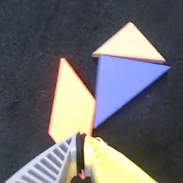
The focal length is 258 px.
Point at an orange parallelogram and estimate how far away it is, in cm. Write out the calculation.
Pixel: (71, 102)
Opposite edges: (52, 99), (95, 106)
Size in pixels = √((95 - 52)² + (106 - 99)²) = 44 px
Real size ≈ 2.6 cm
Depth = focal length × real size / size in pixels = 258 × 2.6 / 44 = 15.2 cm
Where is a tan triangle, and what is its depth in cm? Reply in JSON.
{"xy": [129, 45], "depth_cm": 17.0}
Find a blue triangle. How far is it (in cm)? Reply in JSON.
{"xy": [120, 85], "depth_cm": 16.6}
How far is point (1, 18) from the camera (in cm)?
16.7
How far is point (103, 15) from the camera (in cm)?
17.8
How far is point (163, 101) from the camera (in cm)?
17.6
